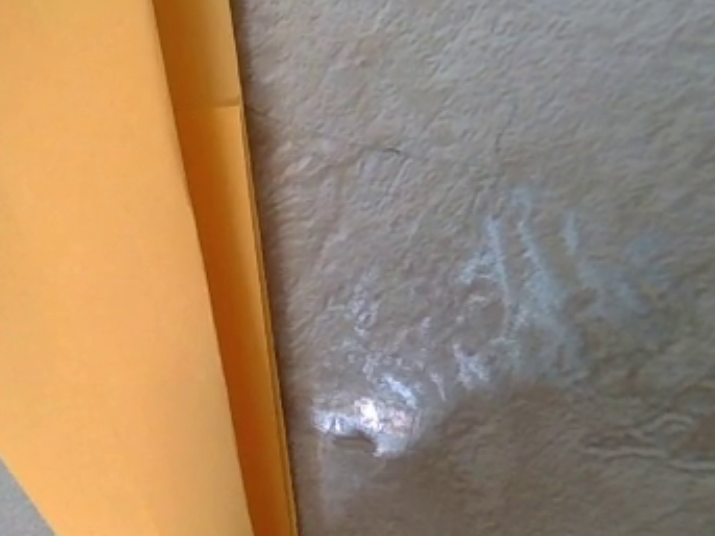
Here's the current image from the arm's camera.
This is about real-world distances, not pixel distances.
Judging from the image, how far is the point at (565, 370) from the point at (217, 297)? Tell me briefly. roughly 3.6 centimetres
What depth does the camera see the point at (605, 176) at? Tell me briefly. Roughly 6.4 centimetres from the viewpoint.
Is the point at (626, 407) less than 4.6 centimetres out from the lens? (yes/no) no
